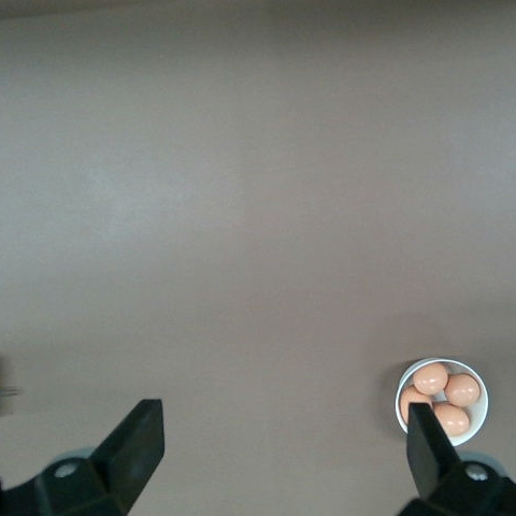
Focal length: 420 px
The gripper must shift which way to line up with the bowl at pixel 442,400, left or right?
right
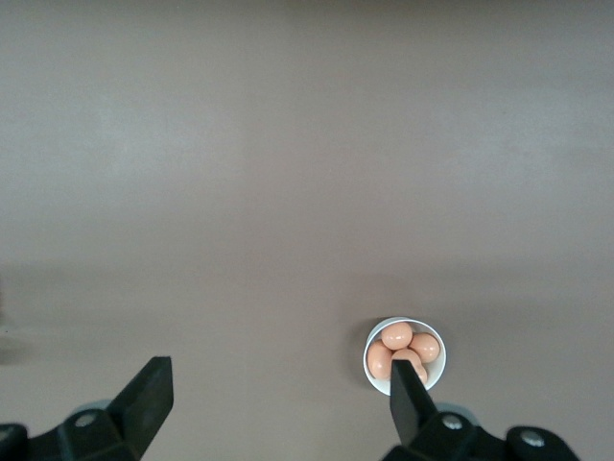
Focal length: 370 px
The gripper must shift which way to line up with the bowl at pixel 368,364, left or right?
right
